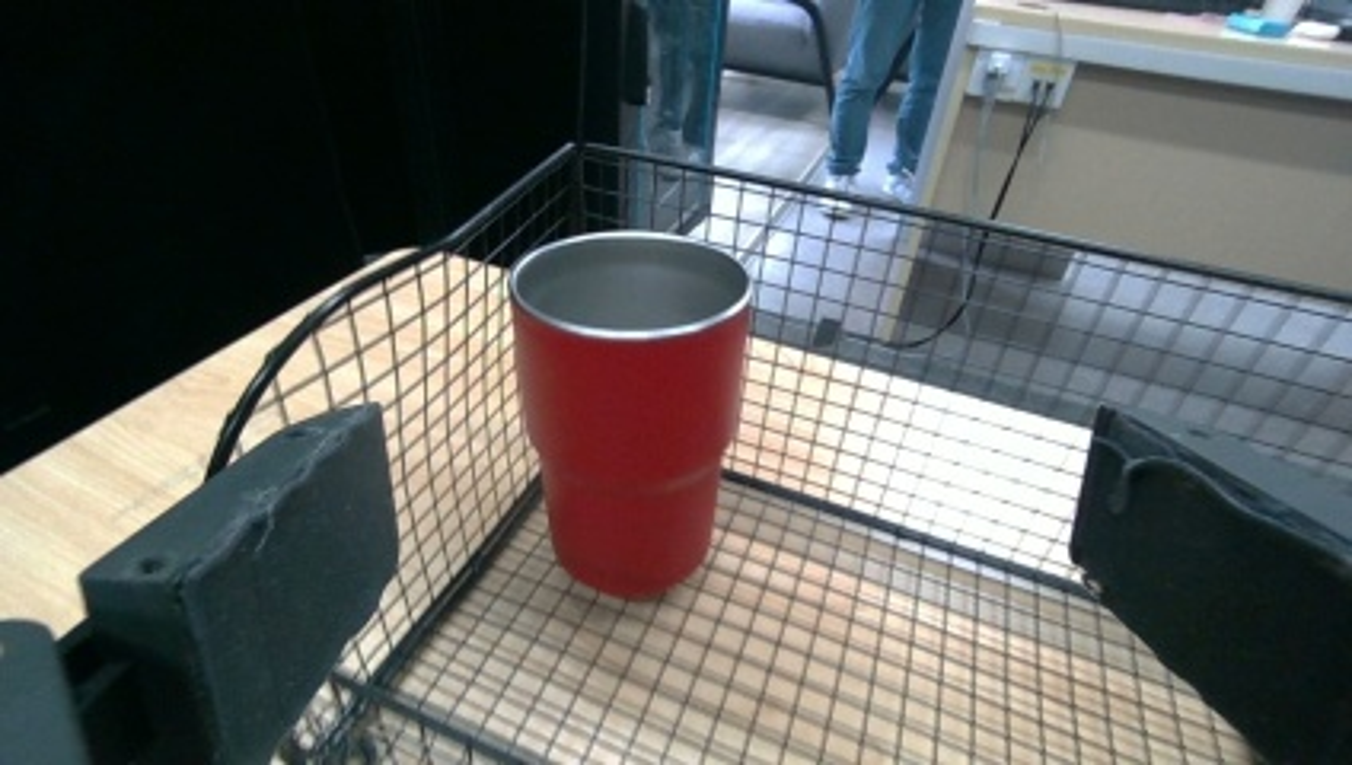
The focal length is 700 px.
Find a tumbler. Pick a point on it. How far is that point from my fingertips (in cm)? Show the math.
Where the fingertips would meet: pixel (729, 422), depth ≈ 11.2 cm
Tumbler: pixel (632, 415), depth ≈ 22.5 cm
Ahead = object depth - fingertip depth = 22.5 - 11.2 = 11.3 cm
Right of the fingertips ≈ -2.2 cm
Down from the fingertips ≈ 0.5 cm
Distance = sqrt(ahead^2 + right^2 + down^2) = sqrt(11.3^2 + (-2.2)^2 + 0.5^2) = 11.5 cm
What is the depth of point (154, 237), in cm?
100.3
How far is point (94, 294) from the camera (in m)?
0.960
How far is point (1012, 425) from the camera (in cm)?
41.8
